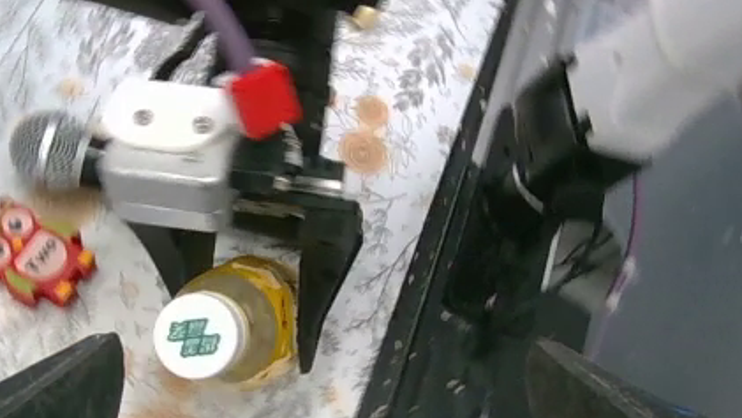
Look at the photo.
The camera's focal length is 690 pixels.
In this picture, how far from the camera is the white cap near 201,327, in m? No need to be exact. Return JSON.
Answer: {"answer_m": 0.24}
Does the microphone near 53,150 appear on the right-hand side relative to the gripper? Return JSON.
Answer: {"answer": false}
teleop check: sideways distance from claw to the white cap near 201,327, in m? No need to be exact. Return JSON. Positive means right.
Answer: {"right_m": -0.04}
Right or left: which way to slide the gripper toward the red owl sticker near 37,256? Return JSON.
Answer: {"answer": "left"}
What is the depth gap between the gripper fingertips and the microphone near 53,150, along the approach direction only, in m? No need to be exact. Return JSON.
Answer: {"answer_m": 0.24}
How far does the hand have to reach forward to get level with the red owl sticker near 37,256, in m? No need to be exact. Return JSON.
Answer: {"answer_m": 0.19}
